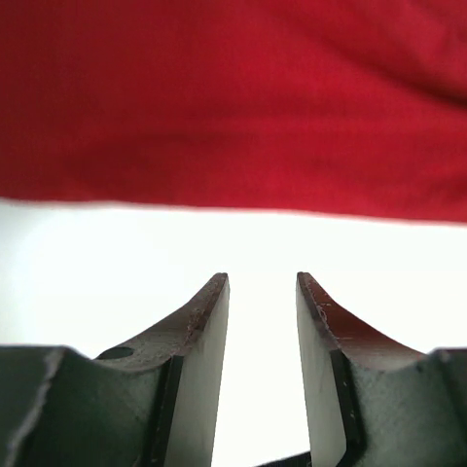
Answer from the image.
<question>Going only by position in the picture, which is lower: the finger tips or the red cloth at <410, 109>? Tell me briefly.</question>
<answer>In the picture, the finger tips appear lower than the red cloth at <410, 109>.</answer>
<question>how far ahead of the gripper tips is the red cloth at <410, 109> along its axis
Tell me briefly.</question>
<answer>About 8.6 centimeters along the axis.</answer>
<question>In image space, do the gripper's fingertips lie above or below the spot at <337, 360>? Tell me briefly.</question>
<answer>The gripper's fingertips appear above the spot at <337, 360> in the image.</answer>
